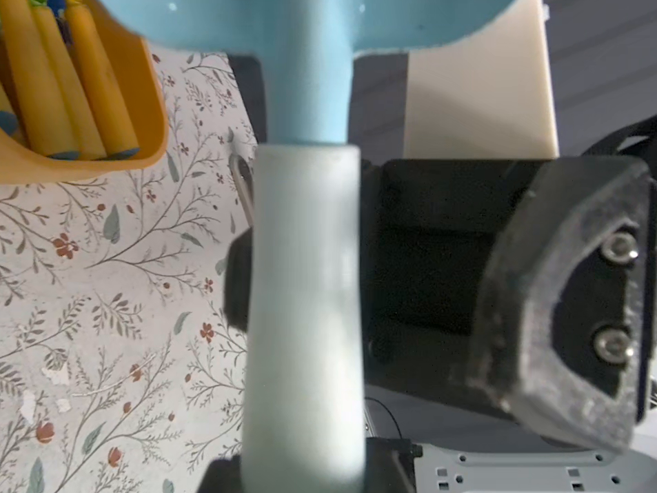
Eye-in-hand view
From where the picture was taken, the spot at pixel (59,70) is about 0.28 m away.
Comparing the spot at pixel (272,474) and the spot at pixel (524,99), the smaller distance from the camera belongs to the spot at pixel (272,474).
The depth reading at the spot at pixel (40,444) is 0.27 m.
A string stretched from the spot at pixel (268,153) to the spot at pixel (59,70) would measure 0.28 m.
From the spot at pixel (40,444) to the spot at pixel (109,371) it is 0.06 m.
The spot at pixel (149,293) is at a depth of 0.38 m.
